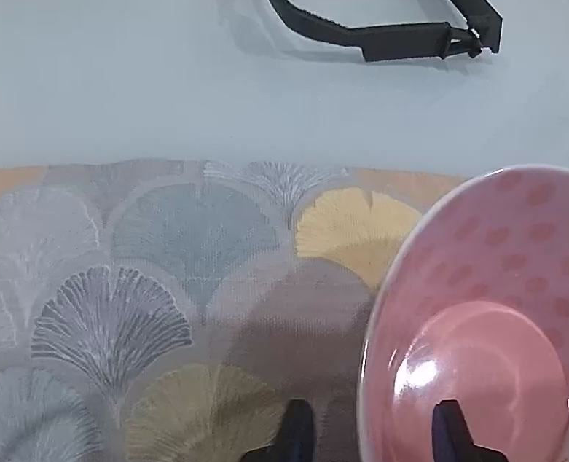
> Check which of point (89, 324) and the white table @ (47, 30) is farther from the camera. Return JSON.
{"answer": "white table @ (47, 30)"}
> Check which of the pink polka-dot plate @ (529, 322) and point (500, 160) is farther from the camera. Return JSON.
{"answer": "point (500, 160)"}
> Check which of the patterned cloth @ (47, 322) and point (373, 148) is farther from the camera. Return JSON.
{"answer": "point (373, 148)"}
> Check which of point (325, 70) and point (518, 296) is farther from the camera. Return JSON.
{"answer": "point (325, 70)"}
